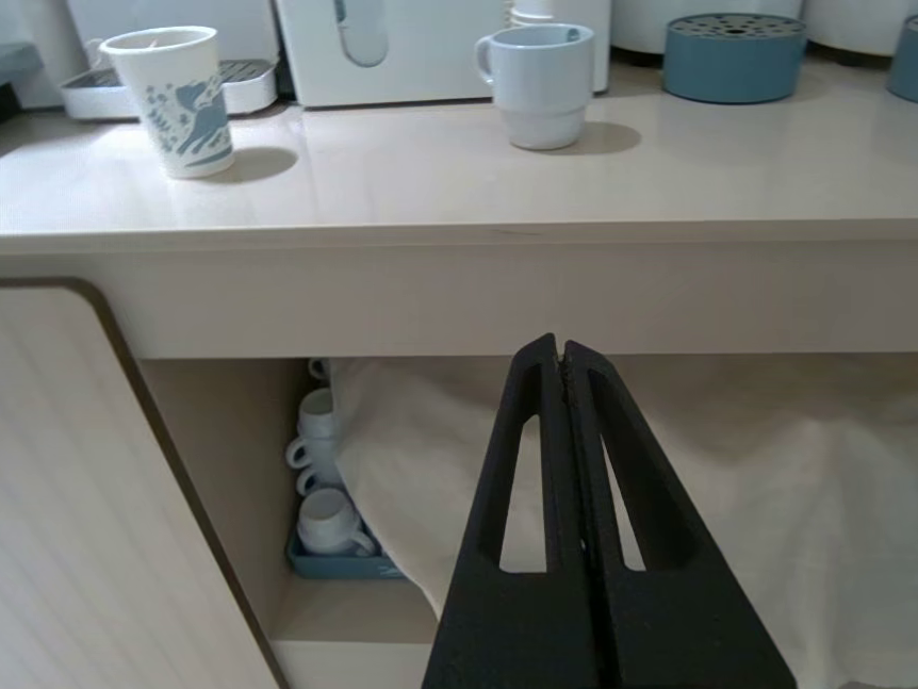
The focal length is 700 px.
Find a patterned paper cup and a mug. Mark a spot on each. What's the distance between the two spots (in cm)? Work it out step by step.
Patterned paper cup: at (175, 97), depth ≈ 47.9 cm
Mug: at (541, 83), depth ≈ 49.9 cm
Offset across the image ≈ 25.4 cm
Depth offset = 49.9 - 47.9 = 2.0 cm
Total distance = sqrt(offset across the image^2 + depth offset^2) = sqrt(25.4^2 + 2.0^2) = 25.5 cm
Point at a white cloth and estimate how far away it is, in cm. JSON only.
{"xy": [777, 491], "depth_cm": 70.5}
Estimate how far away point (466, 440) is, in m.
0.754
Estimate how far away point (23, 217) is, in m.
0.478
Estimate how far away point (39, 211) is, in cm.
48.7
